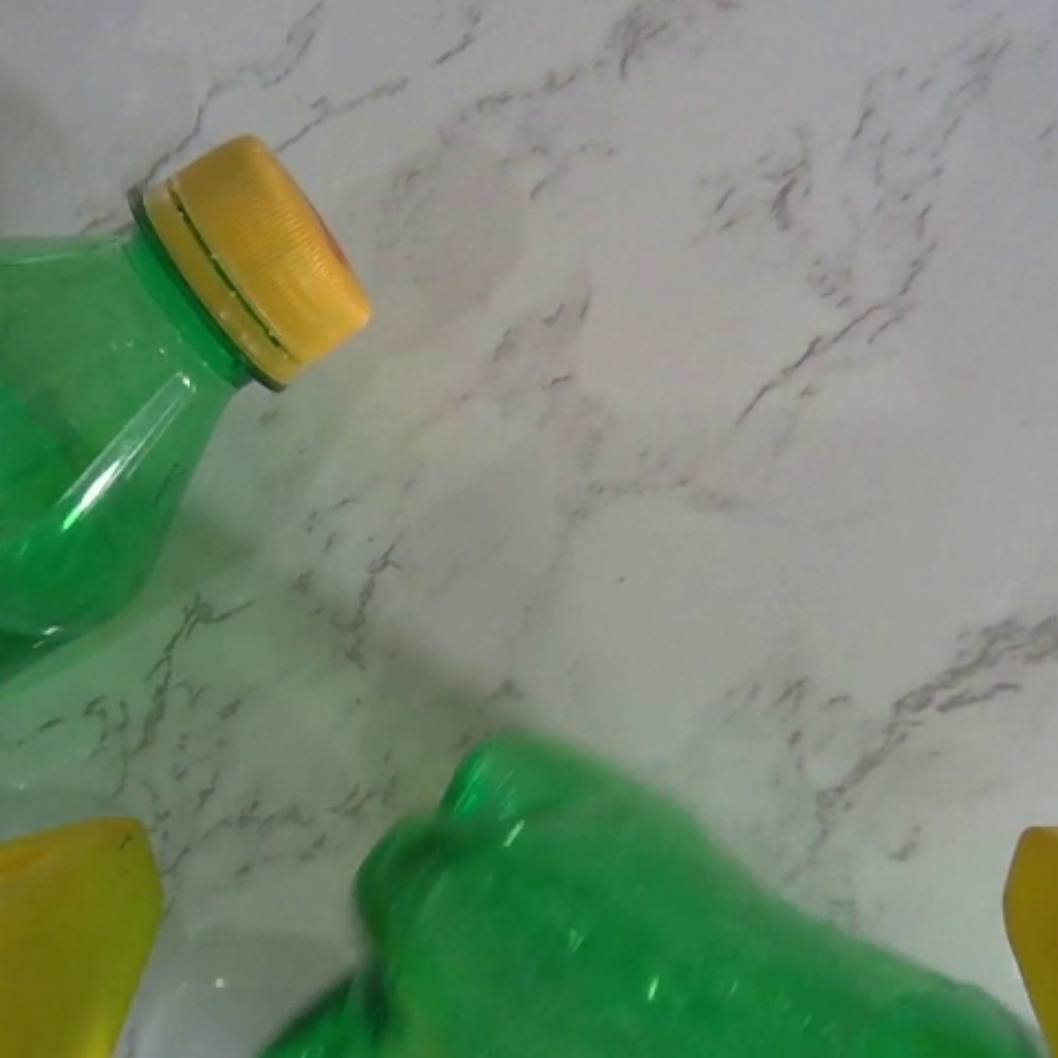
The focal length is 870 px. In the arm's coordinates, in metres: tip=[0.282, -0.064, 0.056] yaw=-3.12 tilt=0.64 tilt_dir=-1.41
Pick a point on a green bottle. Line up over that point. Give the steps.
Green bottle: at (56, 375)
Going straight down, the gripper lands at: (608, 831)
Offset right in the picture ≈ -0.065 m
Offset up in the picture ≈ 0.057 m
Picture right, in the arm's axes = (cos(yaw), sin(yaw)) = (cos(-3.12), sin(-3.12)) = (-1.000, -0.022)
Picture up, in the arm's axes = (-sin(yaw), cos(yaw)) = (0.022, -1.000)
Move = offset right × picture right + offset up × picture up = -0.065 × (-1.000, -0.022) + 0.057 × (0.022, -1.000) = (0.066, -0.056) m
Goal = tip + move = (0.282, -0.064) + (0.066, -0.056) = (0.348, -0.120) m
Length of the move = √(0.066² + (-0.056)²) = 0.087 m
Lined up before moving (within 0.02 m)? 0.087 ≥ 0.02, so no
